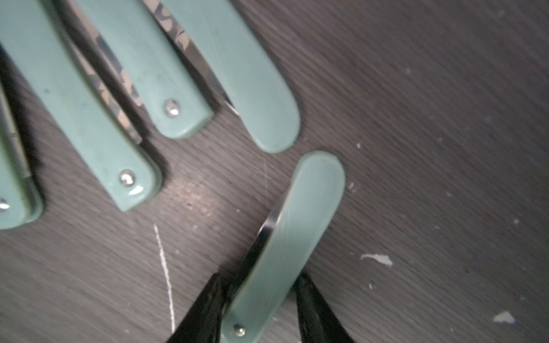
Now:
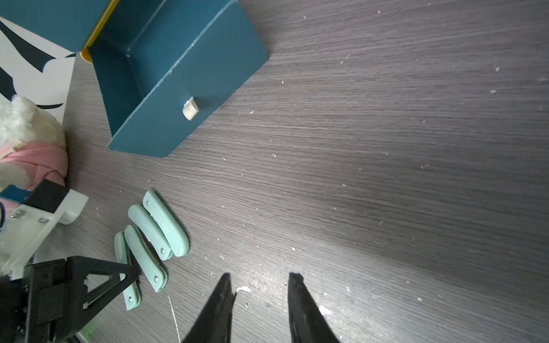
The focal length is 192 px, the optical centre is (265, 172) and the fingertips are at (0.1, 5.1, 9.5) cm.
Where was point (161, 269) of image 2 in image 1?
[149, 162]
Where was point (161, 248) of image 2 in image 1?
[170, 99]
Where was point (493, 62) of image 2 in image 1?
out of view
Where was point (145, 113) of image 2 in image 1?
out of view
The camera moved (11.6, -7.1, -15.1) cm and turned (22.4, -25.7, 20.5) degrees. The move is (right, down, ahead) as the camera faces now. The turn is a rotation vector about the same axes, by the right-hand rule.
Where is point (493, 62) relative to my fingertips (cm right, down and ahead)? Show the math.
Match in image 1: out of view, so can't triangulate
Estimated depth ≈ 12.7 cm
Right of the camera ≈ 15.1 cm
Down from the camera ≈ -6.8 cm
Offset = (right, down, depth) − fingertips = (15.1, -6.8, 12.7) − (0.1, 5.1, 9.5) = (15.0, -11.9, 3.2) cm
If I closed now, would that point be between the fingertips? no
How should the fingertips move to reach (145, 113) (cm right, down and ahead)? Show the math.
Match in image 1: out of view, so can't triangulate
Estimated depth ≈ 18.6 cm
Right of the camera ≈ -11.6 cm
Down from the camera ≈ -5.3 cm
Offset = (right, down, depth) − fingertips = (-11.6, -5.3, 18.6) − (0.1, 5.1, 9.5) = (-11.7, -10.4, 9.1) cm
If I closed now, would that point be between the fingertips? no
